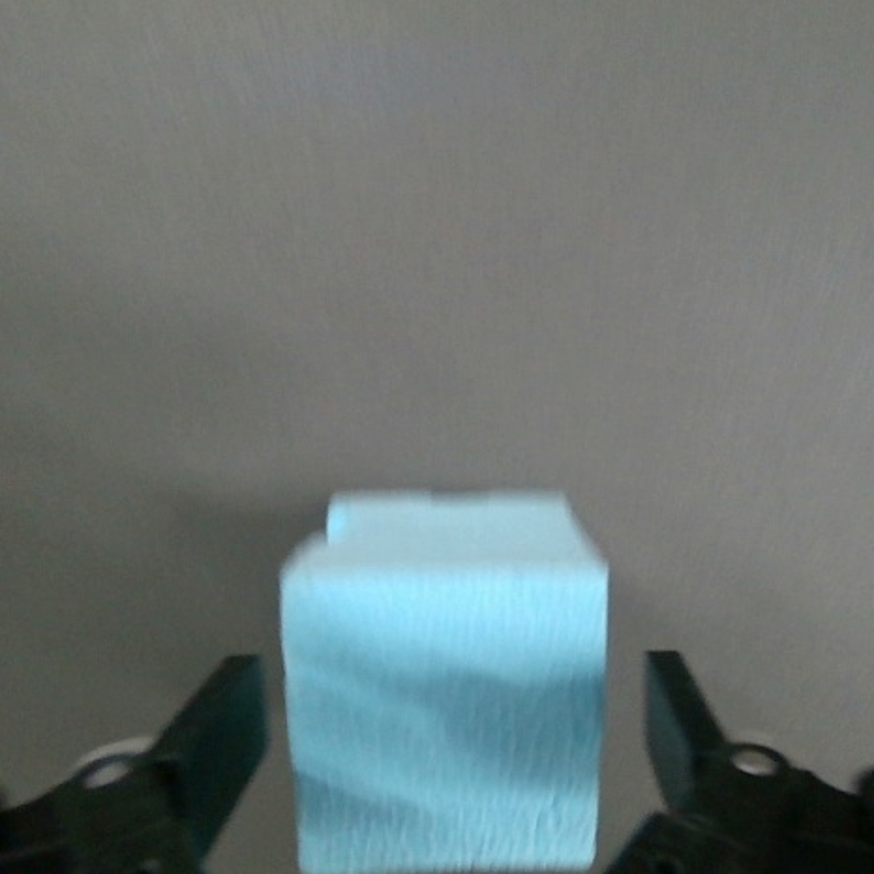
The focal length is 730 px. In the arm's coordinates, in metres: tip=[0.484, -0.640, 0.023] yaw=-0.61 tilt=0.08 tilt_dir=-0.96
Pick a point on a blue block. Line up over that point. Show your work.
Blue block: pixel (447, 698)
Going straight down, the gripper lands at: (457, 706)
Error right in the picture: about -0.002 m
Error up in the picture: about 0.015 m
Picture right, in the arm's axes = (cos(yaw), sin(yaw)) = (cos(-0.61), sin(-0.61)) = (0.820, -0.573)
Picture up, in the arm's axes = (-sin(yaw), cos(yaw)) = (0.573, 0.820)
Move = error right * picture right + error up * picture up = -0.002 * (0.820, -0.573) + 0.015 * (0.573, 0.820) = (0.007, 0.013) m
Goal = tip + move = (0.484, -0.640) + (0.007, 0.013) = (0.491, -0.627) m
Length of the move = sqrt(0.007^2 + 0.013^2) = 0.015 m
Lined up to begin with (within 0.02 m)? 0.015 < 0.02, so yes
